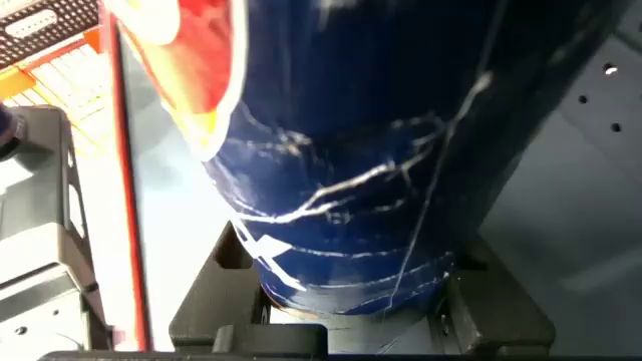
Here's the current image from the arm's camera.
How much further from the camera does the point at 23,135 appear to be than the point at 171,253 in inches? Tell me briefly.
The point at 23,135 sits 7.9 in further back.
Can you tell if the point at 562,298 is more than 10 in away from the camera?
nope
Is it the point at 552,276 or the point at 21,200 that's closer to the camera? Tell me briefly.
Should be the point at 552,276.
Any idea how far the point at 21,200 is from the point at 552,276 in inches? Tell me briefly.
Somewhere around 20.3 in.
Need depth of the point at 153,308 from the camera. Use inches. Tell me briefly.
The camera is 7.4 in from the point at 153,308.
